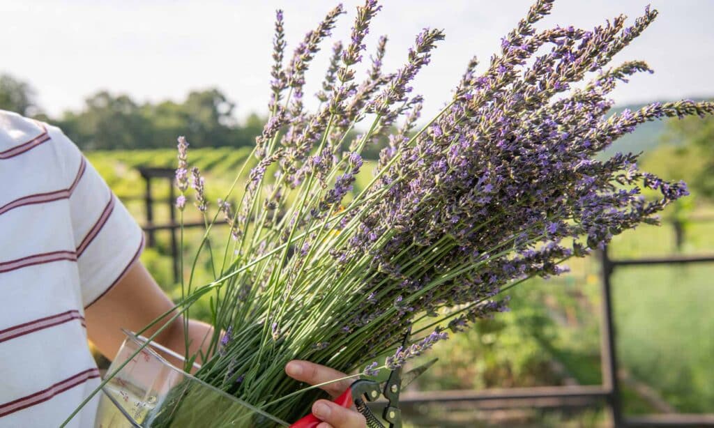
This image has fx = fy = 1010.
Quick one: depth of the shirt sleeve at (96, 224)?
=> 47.9 inches.
